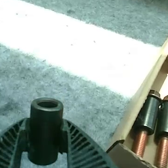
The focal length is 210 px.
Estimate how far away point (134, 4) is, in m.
0.320
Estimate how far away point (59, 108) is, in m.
0.119
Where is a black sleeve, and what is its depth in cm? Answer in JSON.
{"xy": [45, 112], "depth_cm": 11.5}
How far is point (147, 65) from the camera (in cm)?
25.2
